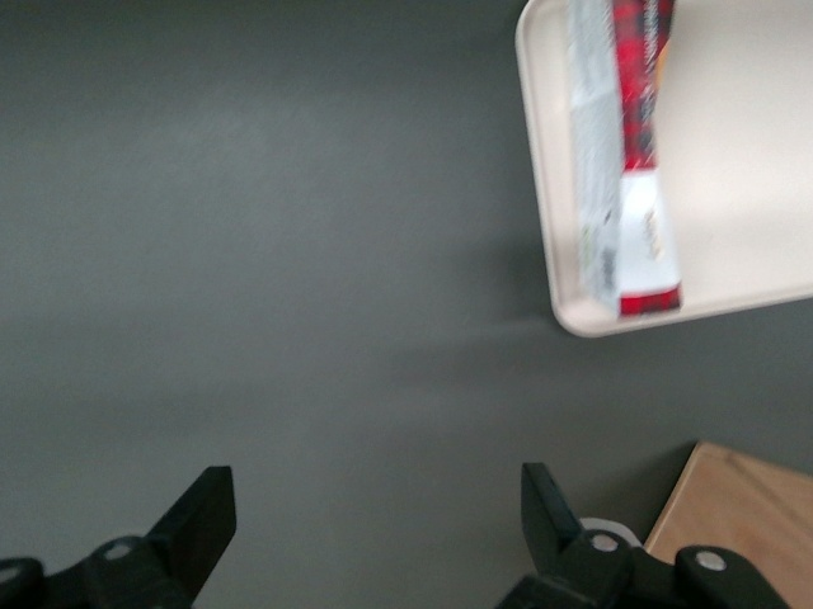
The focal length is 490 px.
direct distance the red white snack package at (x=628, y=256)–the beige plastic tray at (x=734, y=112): 6.8 in.
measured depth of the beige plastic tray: 14.5 in.
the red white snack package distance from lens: 11.9 in.
